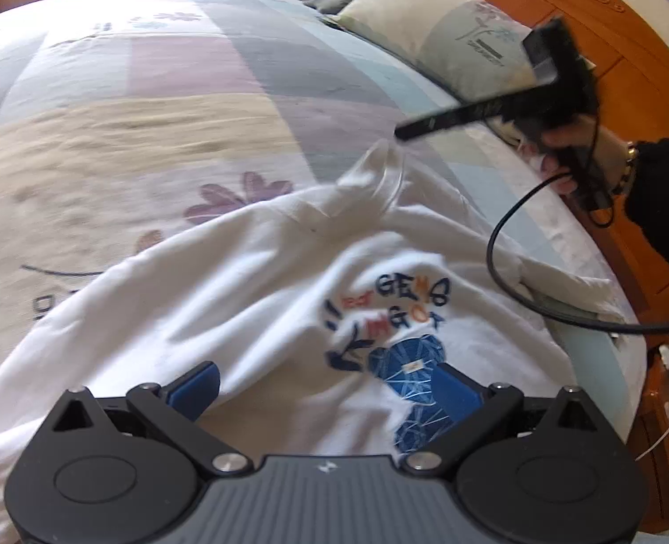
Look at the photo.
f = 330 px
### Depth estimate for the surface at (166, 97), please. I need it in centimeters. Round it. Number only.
29

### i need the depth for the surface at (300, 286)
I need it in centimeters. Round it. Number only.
22

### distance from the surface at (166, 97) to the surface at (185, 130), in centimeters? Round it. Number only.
7

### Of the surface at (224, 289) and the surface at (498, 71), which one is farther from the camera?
surface at (498, 71)

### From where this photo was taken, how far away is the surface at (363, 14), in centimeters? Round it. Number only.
74

